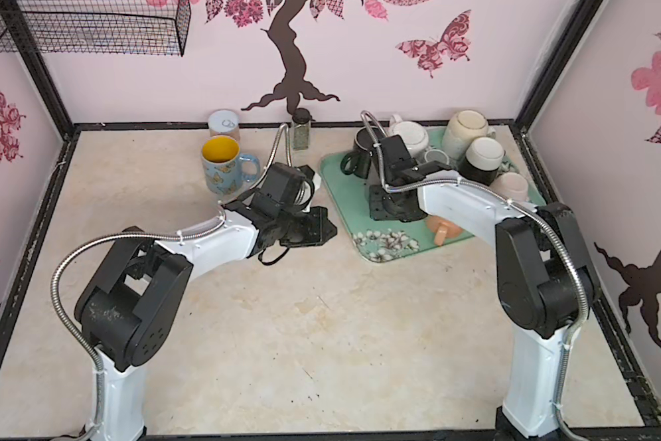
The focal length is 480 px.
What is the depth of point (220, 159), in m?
1.023
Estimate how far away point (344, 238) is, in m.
1.016
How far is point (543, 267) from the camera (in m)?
0.537
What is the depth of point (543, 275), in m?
0.535
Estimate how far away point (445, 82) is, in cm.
120.1
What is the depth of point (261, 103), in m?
1.232
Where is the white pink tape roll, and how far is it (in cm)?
(222, 122), 115.9 cm
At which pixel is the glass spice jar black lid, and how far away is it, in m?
(301, 117), 1.129 m
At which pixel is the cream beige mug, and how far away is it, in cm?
(464, 125), 110.6 cm
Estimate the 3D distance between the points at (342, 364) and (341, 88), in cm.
66.0
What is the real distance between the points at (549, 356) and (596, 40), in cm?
76.4
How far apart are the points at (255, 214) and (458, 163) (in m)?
0.611
